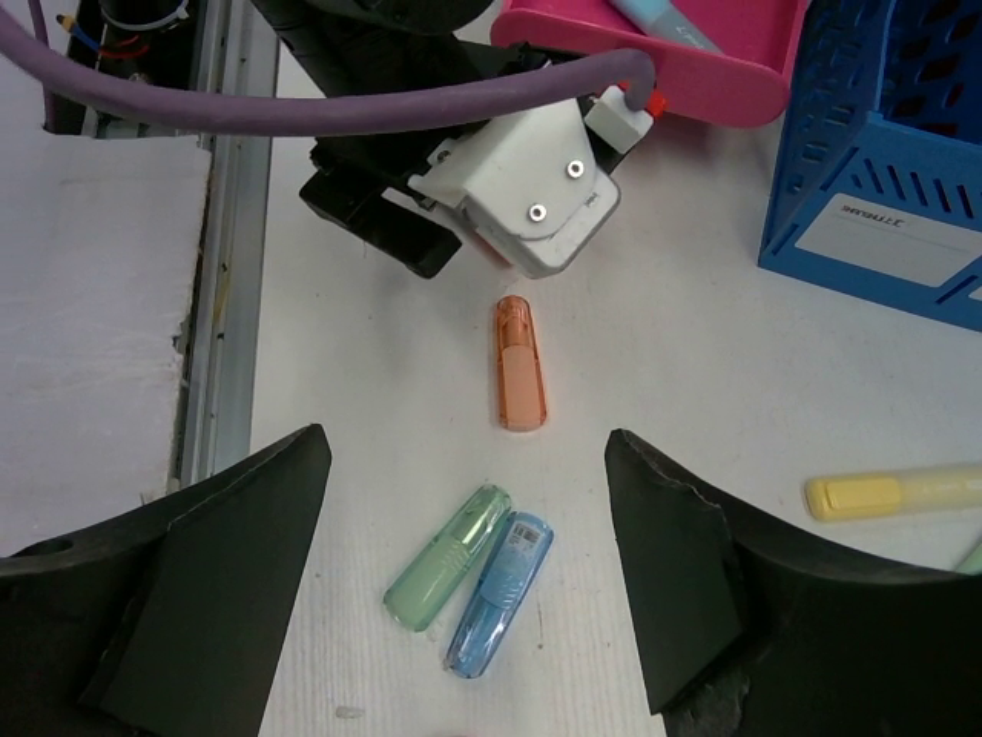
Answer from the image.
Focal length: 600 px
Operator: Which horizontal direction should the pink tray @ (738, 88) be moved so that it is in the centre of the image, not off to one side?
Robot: left
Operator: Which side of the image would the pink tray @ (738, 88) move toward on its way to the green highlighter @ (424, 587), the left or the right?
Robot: left
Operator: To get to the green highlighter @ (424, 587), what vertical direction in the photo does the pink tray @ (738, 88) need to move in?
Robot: down
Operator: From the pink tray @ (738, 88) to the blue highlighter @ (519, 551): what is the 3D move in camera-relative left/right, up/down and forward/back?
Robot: left 126 mm, down 254 mm, back 29 mm
